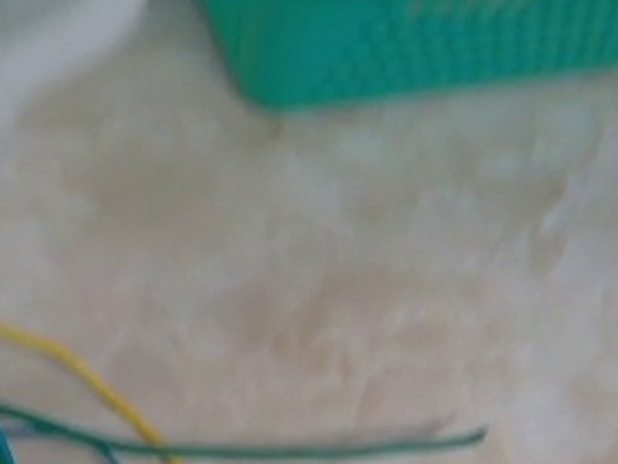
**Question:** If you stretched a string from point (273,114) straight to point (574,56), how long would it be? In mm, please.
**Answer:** 130 mm

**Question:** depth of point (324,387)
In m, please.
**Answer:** 0.289 m

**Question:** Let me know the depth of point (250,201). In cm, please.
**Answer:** 32.2 cm

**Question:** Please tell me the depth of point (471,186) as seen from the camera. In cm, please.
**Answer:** 36.1 cm

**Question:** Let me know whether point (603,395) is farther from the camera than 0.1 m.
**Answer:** yep

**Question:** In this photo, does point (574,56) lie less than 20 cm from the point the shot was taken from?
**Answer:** nope

